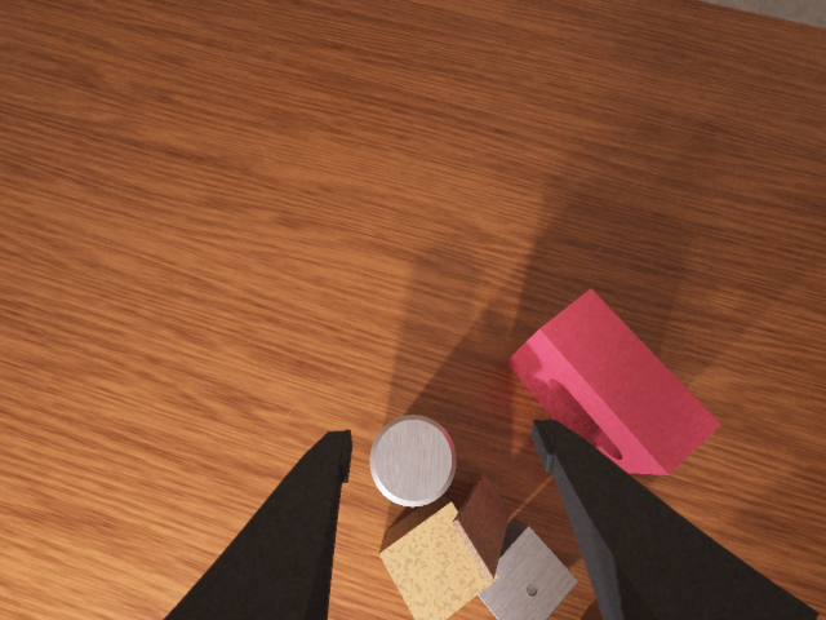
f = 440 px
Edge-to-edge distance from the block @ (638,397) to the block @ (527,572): 9.4cm
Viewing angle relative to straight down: 19°
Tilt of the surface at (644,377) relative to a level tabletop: 0°
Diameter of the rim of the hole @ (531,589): 0.9cm
